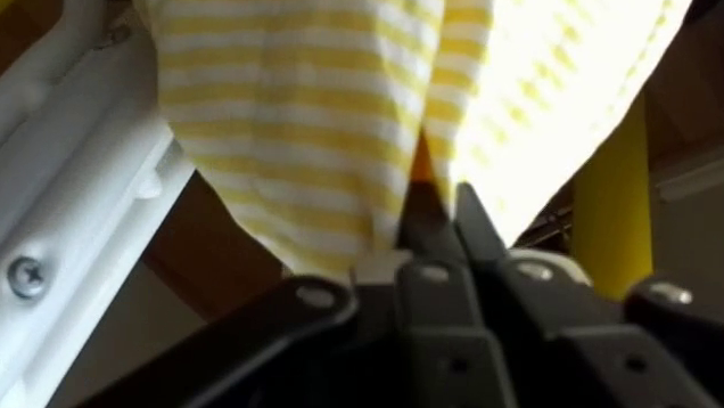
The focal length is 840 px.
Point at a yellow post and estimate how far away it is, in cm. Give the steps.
Pixel: (610, 184)
Edge pixels: (574, 199), (649, 196)
Size in the image = √((649 − 574)² + (199 − 196)²) = 75 px
True size ≈ 6.1 cm
Distance from the camera = focal length × true size / size in the image = 840 × 6.1 / 75 = 68.3 cm
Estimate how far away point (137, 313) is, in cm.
188.3
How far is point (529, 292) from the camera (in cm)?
12.2
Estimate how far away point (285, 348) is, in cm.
10.8
